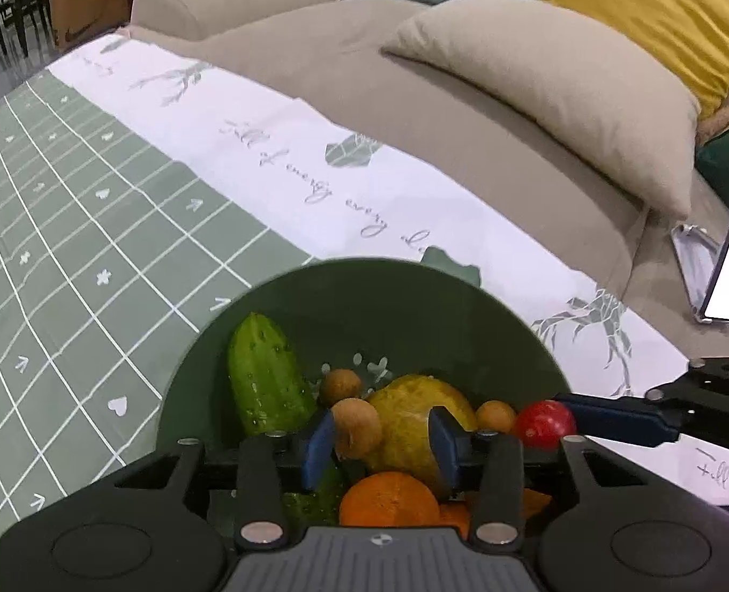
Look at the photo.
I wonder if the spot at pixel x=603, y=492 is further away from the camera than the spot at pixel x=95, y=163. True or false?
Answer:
False.
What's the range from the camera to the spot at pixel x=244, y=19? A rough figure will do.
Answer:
Approx. 58 centimeters.
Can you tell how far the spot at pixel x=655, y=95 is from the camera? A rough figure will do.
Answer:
Approx. 39 centimeters.
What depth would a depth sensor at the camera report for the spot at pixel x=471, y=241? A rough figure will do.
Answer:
Approx. 32 centimeters.
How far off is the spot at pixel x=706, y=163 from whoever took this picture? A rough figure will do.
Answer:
Approx. 45 centimeters.
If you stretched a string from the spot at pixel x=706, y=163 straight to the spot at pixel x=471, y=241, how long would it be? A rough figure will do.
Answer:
Approx. 53 centimeters.
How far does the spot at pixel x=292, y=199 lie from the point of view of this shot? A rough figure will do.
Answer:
Approx. 32 centimeters.
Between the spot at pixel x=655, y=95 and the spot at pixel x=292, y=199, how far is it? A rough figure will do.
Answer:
Approx. 50 centimeters.
